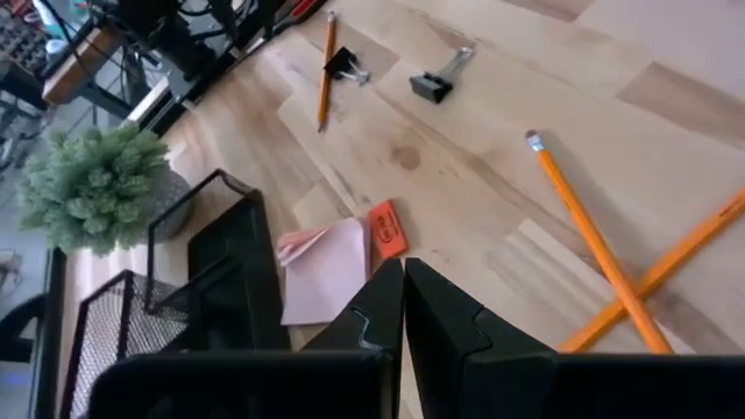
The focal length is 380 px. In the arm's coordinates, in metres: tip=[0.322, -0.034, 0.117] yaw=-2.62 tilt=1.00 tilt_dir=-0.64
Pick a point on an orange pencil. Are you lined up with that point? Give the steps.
Orange pencil: pixel (327, 83)
Going straight down, the gripper lands at: (524, 352)
Offset right in the image ≈ -0.146 m
Offset up in the image ≈ 0.292 m
Image right, in the arm's axes = (cos(yaw), sin(yaw)) = (cos(-2.62), sin(-2.62)) = (-0.867, -0.498)
Image up, in the arm's axes = (-sin(yaw), cos(yaw)) = (0.498, -0.867)
Move = offset right · image right + offset up · image up = -0.146 · (-0.867, -0.498) + 0.292 · (0.498, -0.867) = (0.272, -0.180) m
Target = tip + move = (0.322, -0.034) + (0.272, -0.180) = (0.594, -0.214) m
Distance to move = √(0.272² + (-0.180)²) = 0.326 m
Lined up (within 0.02 m)? 0.326 ≥ 0.02, so no
